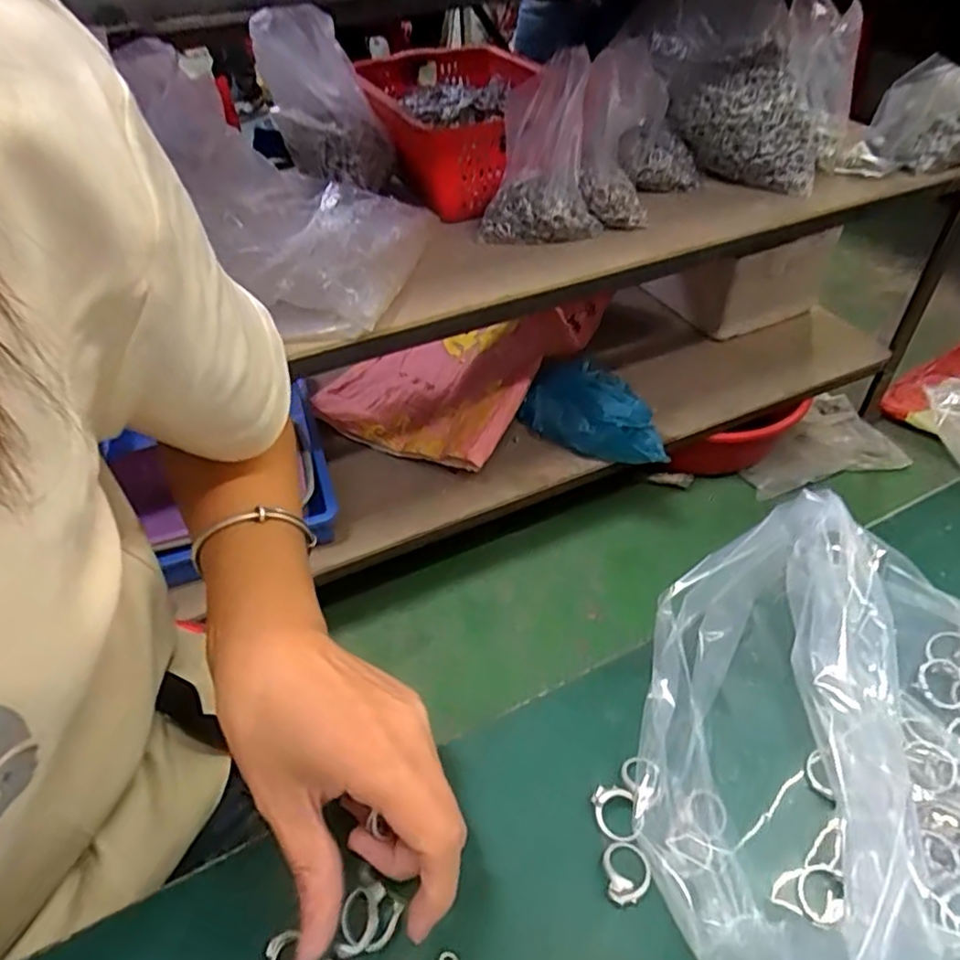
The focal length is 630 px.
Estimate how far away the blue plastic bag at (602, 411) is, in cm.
113.3
